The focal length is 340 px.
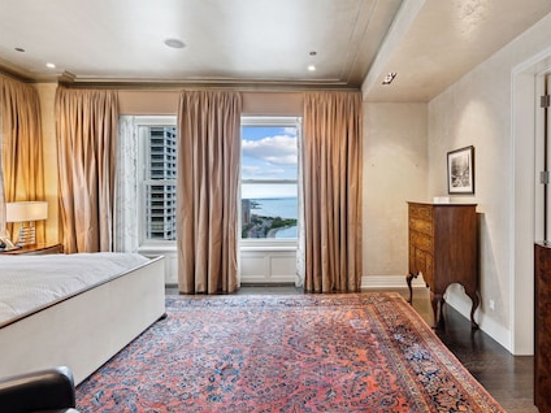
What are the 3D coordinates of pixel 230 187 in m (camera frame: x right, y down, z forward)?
(-0.53, -0.24, 4.32)

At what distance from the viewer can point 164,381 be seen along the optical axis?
7.56 feet

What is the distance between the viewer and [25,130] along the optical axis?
4342 millimetres

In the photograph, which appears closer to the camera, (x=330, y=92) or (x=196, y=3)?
(x=196, y=3)

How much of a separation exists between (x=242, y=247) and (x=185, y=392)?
2.65 meters

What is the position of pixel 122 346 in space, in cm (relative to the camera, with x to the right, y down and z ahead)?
(-111, 103, 275)

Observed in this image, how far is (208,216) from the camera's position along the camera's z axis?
4364 mm

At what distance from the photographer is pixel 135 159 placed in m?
4.81

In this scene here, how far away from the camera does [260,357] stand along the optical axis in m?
2.53

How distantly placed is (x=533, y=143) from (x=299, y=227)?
2.75 m

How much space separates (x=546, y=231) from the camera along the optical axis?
2409mm

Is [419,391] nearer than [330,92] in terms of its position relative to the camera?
Yes

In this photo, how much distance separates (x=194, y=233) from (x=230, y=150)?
113 centimetres

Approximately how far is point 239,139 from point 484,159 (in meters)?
2.76

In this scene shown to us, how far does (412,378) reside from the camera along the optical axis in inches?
83.3

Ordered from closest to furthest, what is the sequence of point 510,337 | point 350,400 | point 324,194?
point 350,400 → point 510,337 → point 324,194

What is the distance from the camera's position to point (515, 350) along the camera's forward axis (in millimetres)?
2432

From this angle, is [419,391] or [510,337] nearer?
[419,391]

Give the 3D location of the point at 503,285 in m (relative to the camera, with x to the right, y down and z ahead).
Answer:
(1.84, 0.63, 2.58)

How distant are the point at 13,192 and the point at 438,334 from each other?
4752 millimetres

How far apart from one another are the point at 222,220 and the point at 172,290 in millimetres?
1144

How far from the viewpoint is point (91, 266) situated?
2.69m

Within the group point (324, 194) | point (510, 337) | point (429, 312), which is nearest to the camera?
point (510, 337)
